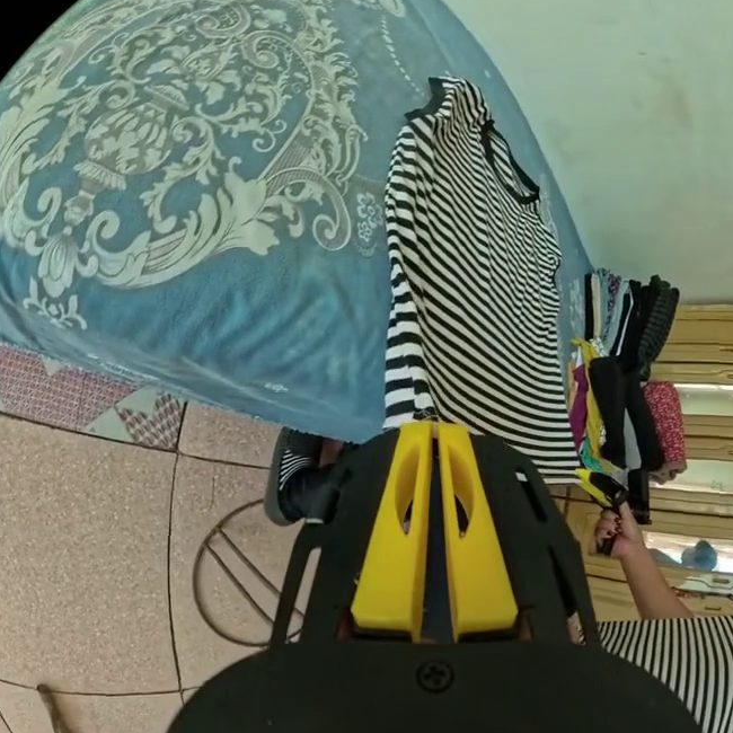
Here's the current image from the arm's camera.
Input: Tell me the distance from the viewpoint to point 290,229. Give it in m. Format: JSON
Output: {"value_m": 0.226}
Input: I'm trying to figure out how much farther back point 450,184 is than point 547,711. Any idea (m)? Format: JSON
Output: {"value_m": 0.358}
Input: Now find how far point 450,184 is from point 211,644. Give it in m. Format: JSON
Output: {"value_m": 1.019}
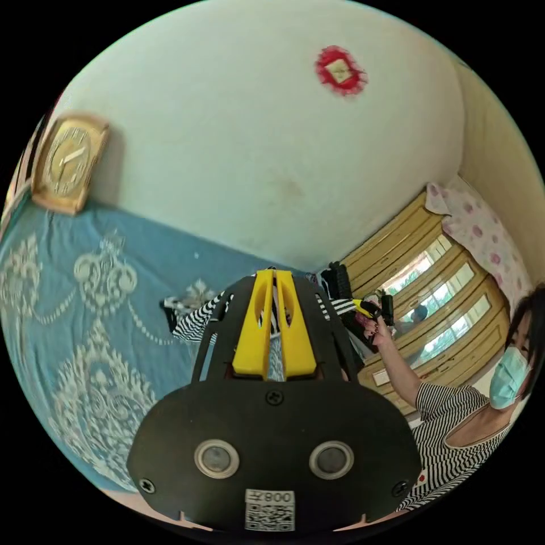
Input: Tell me the distance from the viewpoint to point 189,376. Give it in m. Format: JSON
Output: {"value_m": 0.364}
Input: Now find how far point 195,290 is from point 189,376. Give it in m. Format: JSON
Output: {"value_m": 0.304}
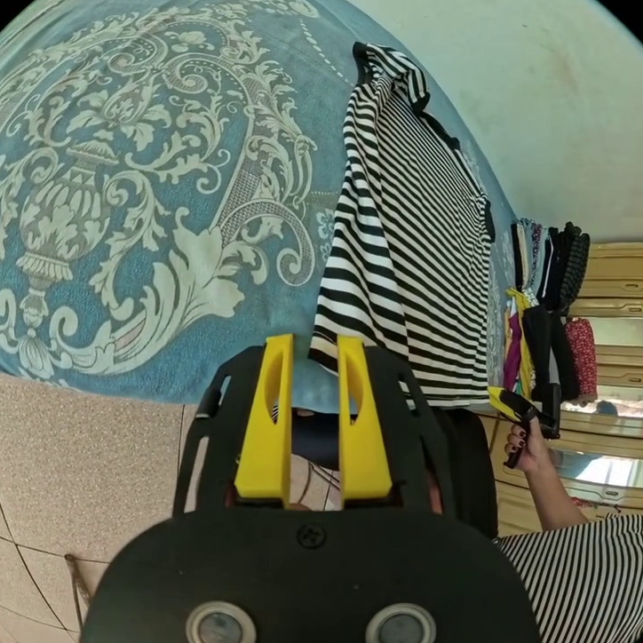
Input: Tell me the distance from the viewpoint to point 152,440. Give it in m. Format: JSON
Output: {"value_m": 0.505}
Input: Now find how far point 309,311 is from point 122,429. Give it in m. Format: JSON
Output: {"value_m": 0.611}
